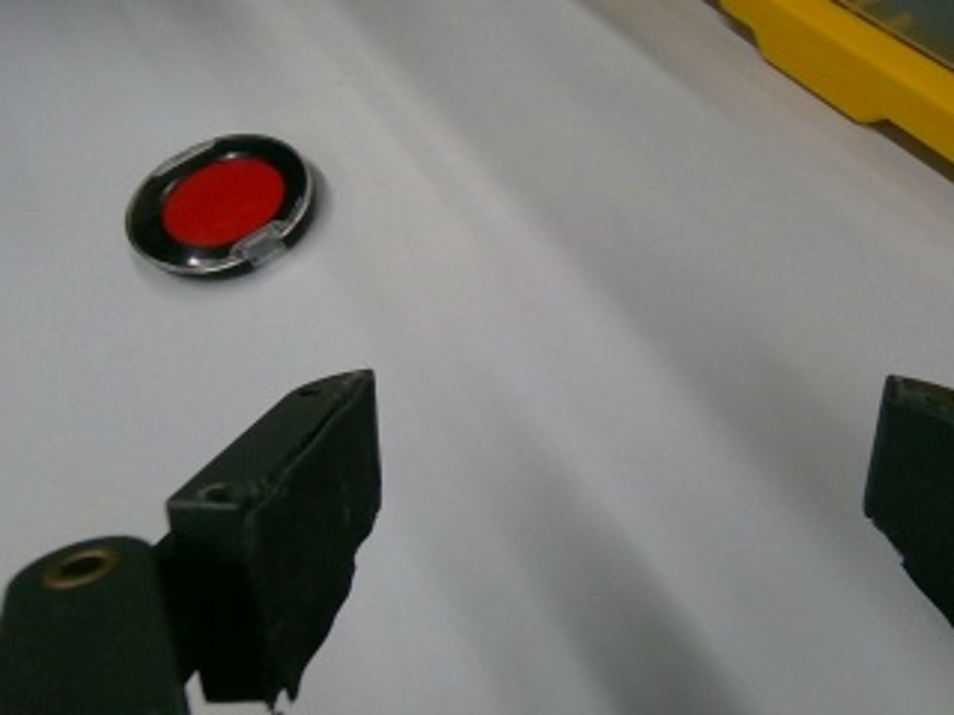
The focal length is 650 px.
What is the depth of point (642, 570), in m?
0.16
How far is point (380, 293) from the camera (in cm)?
20.7
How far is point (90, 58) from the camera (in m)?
0.28
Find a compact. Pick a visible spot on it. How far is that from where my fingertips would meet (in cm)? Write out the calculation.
Where the fingertips would meet: pixel (611, 395), depth ≈ 11.2 cm
Compact: pixel (219, 213), depth ≈ 21.7 cm
Forward = object depth - fingertip depth = 21.7 - 11.2 = 10.5 cm
Right of the fingertips ≈ -12.3 cm
Down from the fingertips ≈ -5.5 cm
Total distance = √(forward² + right² + down²) = √(10.5² + (-12.3)² + (-5.5)²) = 17.1 cm
